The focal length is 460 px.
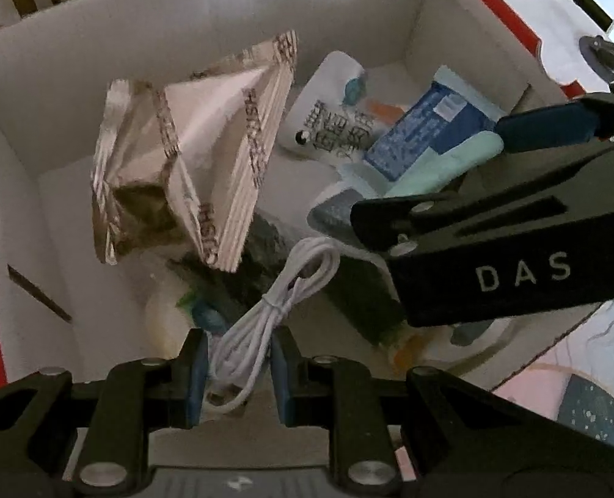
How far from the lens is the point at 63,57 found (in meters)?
0.174

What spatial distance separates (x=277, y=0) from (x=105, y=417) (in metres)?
0.230

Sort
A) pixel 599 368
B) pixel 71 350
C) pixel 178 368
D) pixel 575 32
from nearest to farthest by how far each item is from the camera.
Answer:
pixel 178 368
pixel 71 350
pixel 599 368
pixel 575 32

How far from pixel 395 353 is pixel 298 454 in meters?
0.069

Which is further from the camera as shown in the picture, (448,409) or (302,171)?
(302,171)

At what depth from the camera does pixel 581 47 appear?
38.4cm

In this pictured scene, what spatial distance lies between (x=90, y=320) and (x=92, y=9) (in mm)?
156

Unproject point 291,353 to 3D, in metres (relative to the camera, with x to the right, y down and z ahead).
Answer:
(-0.004, 0.027, 0.112)

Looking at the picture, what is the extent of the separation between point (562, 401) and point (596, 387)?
0.110ft

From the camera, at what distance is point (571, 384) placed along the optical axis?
0.788ft

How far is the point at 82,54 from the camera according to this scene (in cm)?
18.0

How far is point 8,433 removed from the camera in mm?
58

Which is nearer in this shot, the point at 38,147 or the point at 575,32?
the point at 38,147

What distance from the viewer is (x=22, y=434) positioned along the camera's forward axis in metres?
0.058

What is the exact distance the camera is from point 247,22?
227 millimetres

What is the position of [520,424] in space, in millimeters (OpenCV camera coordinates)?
(41, 33, 73)

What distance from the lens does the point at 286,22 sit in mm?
244

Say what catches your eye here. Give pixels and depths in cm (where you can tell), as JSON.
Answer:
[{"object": "coiled white USB cable", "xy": [274, 312]}, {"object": "silver foil bag", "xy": [176, 154]}, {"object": "white pouch", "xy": [328, 117], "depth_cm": 27.1}, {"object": "blue packet", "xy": [426, 123]}]
